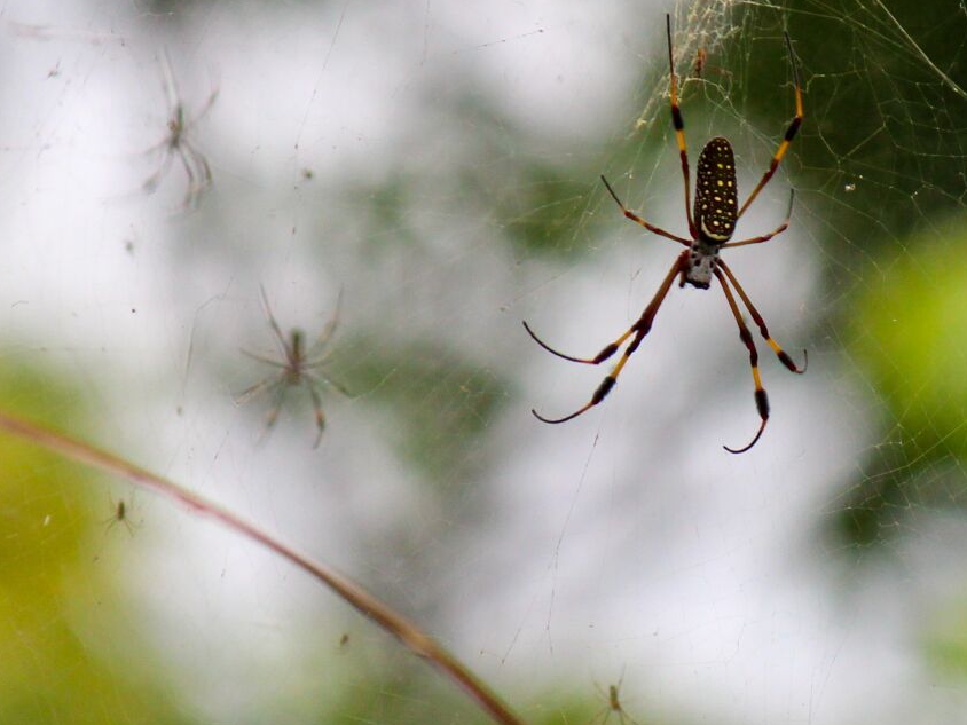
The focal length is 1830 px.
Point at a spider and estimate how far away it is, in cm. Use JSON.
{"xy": [700, 254], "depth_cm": 42.9}
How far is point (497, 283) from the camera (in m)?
0.453
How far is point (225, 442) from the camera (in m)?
0.417
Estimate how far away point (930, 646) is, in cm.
44.2
